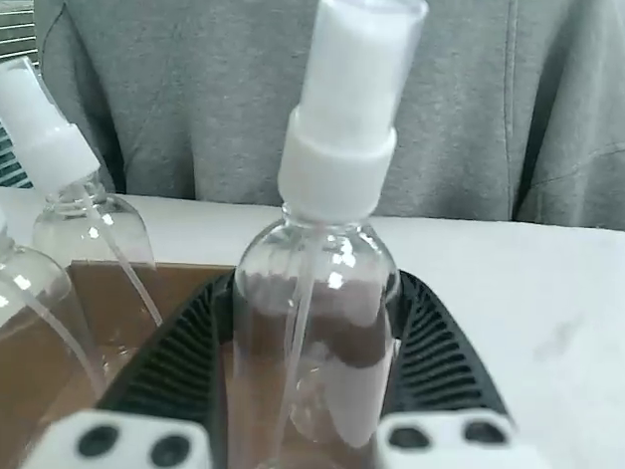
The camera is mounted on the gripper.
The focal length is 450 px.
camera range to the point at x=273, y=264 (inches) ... 4.7
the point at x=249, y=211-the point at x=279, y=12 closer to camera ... point at x=279, y=12
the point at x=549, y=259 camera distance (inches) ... 13.9
